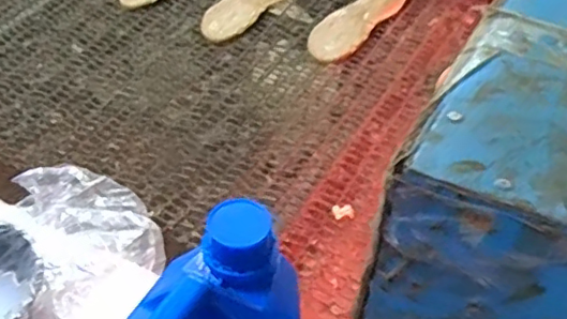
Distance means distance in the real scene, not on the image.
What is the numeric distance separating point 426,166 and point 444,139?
0.02m

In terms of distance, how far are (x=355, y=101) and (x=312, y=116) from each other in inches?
2.99

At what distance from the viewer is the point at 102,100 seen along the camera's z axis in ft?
3.22

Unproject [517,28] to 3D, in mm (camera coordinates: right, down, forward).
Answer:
(141, -79, 419)

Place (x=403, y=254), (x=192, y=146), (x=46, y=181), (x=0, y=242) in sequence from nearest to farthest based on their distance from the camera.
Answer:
1. (x=403, y=254)
2. (x=0, y=242)
3. (x=46, y=181)
4. (x=192, y=146)

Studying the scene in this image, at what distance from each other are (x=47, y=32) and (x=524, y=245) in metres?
0.99

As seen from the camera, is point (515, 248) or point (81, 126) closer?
point (515, 248)

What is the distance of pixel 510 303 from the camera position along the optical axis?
1.146 ft

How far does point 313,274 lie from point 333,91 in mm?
322

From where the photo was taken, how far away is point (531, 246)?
321 mm

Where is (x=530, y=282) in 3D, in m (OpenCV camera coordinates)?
(0.122, 0.062, 0.334)

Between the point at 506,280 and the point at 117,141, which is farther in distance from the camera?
the point at 117,141

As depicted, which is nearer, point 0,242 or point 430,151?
point 430,151

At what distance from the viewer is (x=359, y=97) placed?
0.97 m

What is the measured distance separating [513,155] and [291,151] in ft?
1.84

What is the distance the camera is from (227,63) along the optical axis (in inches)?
41.34

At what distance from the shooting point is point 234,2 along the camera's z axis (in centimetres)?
115.3

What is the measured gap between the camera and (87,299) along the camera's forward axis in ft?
2.11

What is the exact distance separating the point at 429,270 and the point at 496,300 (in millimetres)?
37

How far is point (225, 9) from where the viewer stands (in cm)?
113.8

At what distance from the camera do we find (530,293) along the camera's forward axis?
0.34 m

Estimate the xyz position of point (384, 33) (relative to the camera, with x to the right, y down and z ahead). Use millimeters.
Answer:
(159, -204, 1089)

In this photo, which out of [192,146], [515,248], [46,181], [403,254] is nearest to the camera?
[515,248]
